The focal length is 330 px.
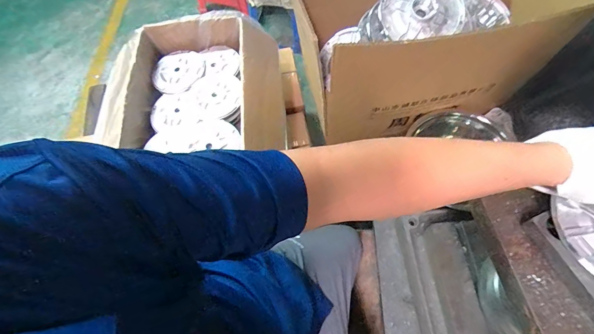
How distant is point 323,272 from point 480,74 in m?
0.489

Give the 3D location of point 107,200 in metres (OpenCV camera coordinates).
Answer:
(-0.119, 0.021, 0.206)

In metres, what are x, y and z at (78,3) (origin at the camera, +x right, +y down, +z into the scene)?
(-1.294, -0.967, 1.936)

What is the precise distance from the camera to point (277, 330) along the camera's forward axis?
0.533 metres

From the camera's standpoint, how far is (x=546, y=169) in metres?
0.311

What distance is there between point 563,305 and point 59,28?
2.655 m

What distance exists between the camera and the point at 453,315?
545 millimetres

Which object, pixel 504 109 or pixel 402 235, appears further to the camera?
pixel 504 109

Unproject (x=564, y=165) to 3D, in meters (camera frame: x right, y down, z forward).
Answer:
(0.252, -0.001, 0.308)

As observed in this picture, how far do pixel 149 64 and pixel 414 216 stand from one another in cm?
73.1

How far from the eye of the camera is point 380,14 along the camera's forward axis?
1.858 ft

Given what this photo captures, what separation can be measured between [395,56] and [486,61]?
185 mm

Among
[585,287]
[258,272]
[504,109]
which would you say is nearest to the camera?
[585,287]

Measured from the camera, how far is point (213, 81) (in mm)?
804

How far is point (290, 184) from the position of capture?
29.5 centimetres

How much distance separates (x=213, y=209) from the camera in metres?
0.258

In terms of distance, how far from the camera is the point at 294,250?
2.092ft

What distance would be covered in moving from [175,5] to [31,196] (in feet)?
7.151

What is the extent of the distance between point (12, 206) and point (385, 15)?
56.1cm

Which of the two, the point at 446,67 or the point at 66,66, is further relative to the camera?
the point at 66,66

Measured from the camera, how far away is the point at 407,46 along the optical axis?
53.4cm

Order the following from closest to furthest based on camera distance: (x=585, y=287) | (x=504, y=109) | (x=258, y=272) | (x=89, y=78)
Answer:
1. (x=585, y=287)
2. (x=258, y=272)
3. (x=504, y=109)
4. (x=89, y=78)

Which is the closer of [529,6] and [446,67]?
[446,67]
